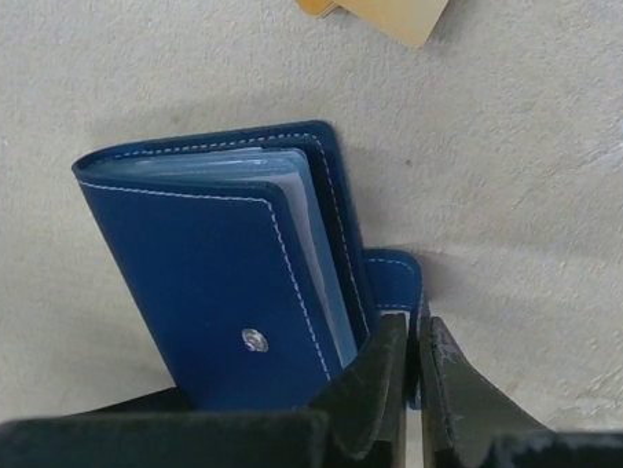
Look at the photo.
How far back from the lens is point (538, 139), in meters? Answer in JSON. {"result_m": 0.146}
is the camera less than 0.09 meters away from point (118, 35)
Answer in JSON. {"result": false}
